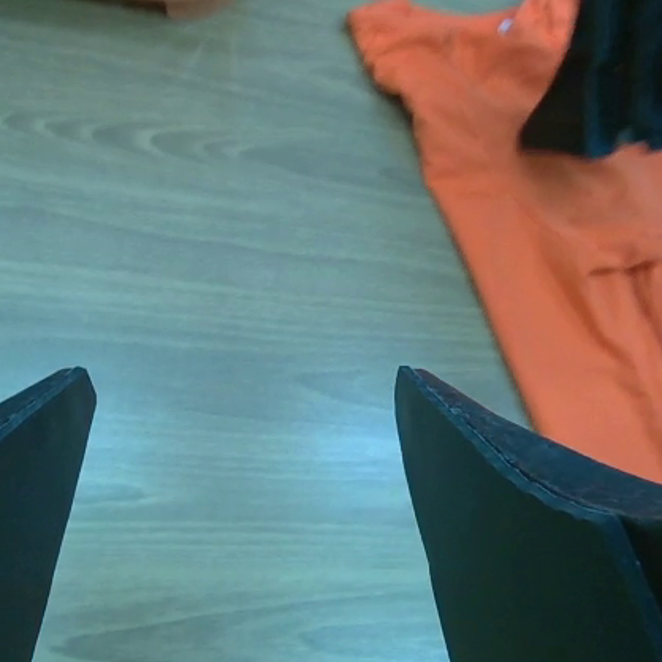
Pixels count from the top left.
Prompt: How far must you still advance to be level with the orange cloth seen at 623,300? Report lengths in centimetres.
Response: 19.3 cm

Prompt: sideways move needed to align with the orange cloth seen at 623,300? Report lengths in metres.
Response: Right by 0.253 m

